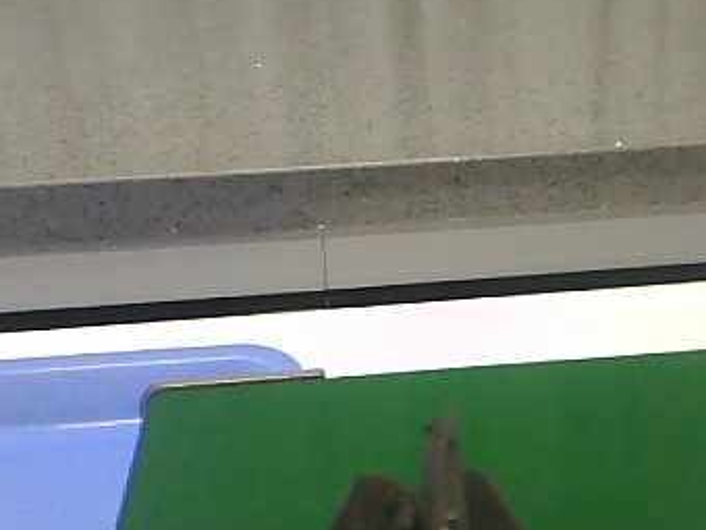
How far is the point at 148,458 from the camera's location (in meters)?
0.404

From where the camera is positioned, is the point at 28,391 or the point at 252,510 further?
the point at 28,391

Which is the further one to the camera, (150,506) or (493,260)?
(493,260)

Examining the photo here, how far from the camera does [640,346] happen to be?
57.0 centimetres

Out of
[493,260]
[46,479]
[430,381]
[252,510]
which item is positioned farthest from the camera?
[493,260]

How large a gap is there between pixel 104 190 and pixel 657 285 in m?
0.335

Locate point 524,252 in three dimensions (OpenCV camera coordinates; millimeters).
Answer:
(105, -8, 617)

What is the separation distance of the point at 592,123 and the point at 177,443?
1.121 ft

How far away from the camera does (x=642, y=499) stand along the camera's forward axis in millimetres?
363

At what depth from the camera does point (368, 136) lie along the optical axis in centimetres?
61.9

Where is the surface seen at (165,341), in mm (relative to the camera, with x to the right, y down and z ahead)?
(-110, 45, 604)

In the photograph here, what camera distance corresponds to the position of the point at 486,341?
58.4 centimetres

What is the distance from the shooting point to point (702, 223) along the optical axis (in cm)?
61.0

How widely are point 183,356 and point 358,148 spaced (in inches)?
6.43

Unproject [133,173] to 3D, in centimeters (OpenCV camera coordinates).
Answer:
(-12.2, -5.1, 58.4)

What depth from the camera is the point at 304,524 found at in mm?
365

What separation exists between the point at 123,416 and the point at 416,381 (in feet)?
0.570

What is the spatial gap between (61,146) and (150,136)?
5.2 cm

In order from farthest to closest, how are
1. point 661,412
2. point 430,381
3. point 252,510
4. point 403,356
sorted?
point 403,356 > point 430,381 > point 661,412 > point 252,510

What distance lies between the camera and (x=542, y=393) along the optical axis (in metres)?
0.424

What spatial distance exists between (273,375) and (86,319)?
0.723ft

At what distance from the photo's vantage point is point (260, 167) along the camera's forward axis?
1.919 feet

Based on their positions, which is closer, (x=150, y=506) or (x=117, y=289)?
(x=150, y=506)
